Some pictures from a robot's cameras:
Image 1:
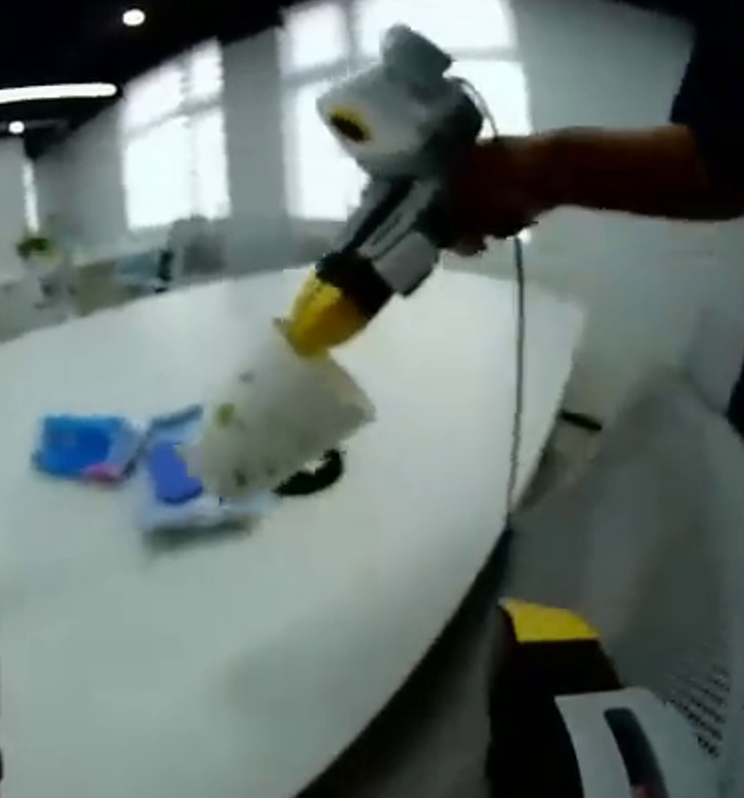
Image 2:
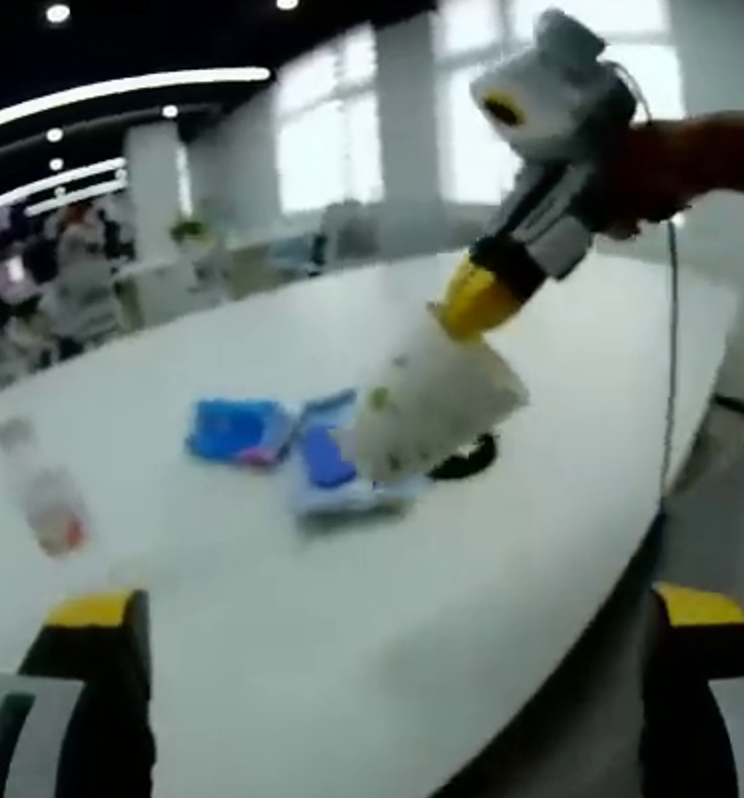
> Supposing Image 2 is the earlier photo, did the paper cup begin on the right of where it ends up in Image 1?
yes
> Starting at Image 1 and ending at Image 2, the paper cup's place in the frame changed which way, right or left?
right
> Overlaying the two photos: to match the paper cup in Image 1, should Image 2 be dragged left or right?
left
